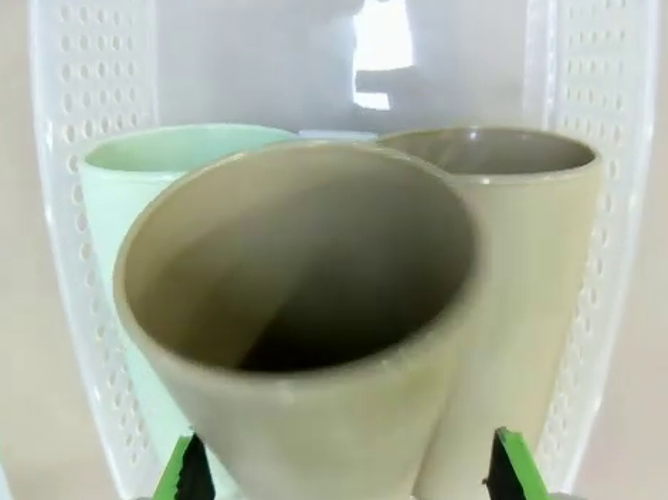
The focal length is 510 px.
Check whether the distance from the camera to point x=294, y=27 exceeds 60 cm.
No

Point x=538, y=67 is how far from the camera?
24 cm

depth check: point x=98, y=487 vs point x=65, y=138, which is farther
Point x=98, y=487

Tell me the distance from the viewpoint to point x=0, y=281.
30 cm

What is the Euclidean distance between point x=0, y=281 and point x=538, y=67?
35 cm

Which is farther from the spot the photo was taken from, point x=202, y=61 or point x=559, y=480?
Point x=202, y=61

